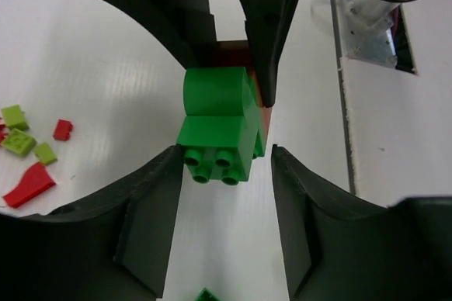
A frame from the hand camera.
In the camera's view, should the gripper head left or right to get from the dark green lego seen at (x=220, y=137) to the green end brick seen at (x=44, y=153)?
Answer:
left
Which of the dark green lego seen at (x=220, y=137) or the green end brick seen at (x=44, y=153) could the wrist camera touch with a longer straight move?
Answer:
the green end brick
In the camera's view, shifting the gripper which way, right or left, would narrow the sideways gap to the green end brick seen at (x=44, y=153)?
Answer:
left
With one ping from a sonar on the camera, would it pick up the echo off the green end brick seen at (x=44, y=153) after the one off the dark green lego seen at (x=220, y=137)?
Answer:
yes
